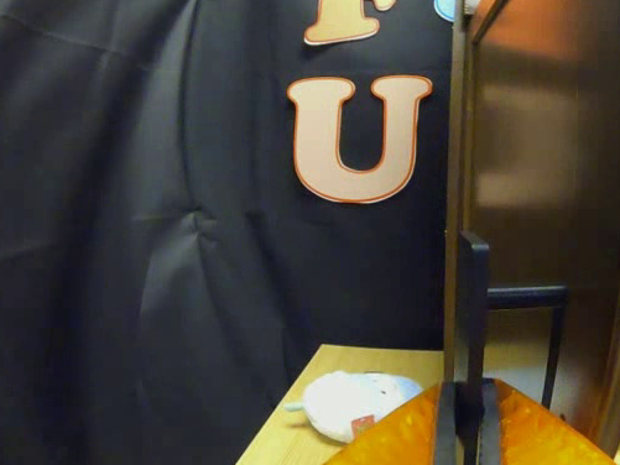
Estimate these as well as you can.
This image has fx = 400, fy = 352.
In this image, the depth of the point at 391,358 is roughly 84 cm.
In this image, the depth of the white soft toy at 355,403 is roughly 52 cm.
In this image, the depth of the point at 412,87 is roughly 77 cm.
